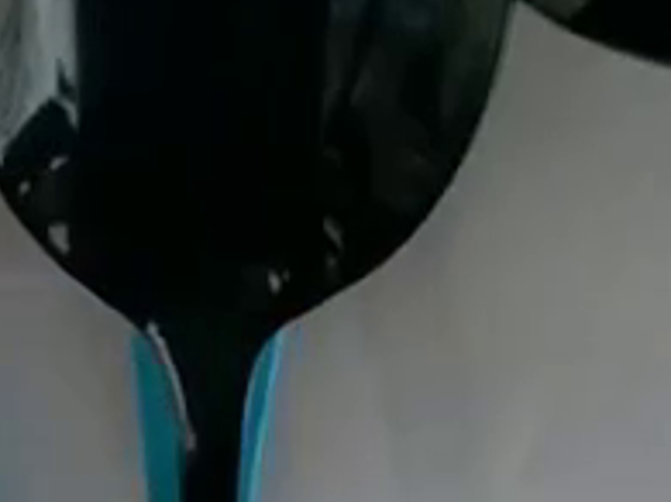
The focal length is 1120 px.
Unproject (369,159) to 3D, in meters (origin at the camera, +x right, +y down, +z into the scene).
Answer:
(0.002, -0.007, 0.091)

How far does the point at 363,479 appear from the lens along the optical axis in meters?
0.11

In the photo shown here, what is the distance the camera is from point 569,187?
0.10 m

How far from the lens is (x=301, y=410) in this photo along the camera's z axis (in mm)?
109

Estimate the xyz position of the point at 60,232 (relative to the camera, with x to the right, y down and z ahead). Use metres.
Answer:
(-0.022, -0.002, 0.089)

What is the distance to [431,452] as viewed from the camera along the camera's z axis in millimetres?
110

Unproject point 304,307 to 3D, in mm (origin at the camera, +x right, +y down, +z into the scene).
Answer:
(-3, 5, 94)

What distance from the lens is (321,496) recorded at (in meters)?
0.11

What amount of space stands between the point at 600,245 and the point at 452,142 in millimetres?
21

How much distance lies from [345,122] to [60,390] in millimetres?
41

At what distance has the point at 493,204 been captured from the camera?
10.4 cm

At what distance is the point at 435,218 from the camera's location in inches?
4.12

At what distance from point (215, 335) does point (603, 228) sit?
0.04 meters

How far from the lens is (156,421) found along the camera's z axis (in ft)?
0.35

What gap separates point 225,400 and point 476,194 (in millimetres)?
29

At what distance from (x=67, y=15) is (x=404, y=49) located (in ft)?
0.09

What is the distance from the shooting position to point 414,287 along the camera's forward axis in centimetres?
10.6
